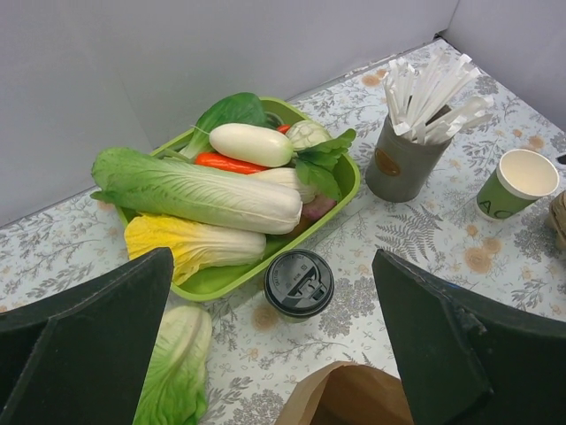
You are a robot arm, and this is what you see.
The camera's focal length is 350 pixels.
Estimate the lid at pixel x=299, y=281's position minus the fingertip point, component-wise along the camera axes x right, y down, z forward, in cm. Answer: (3.1, 6.4, 28.8)
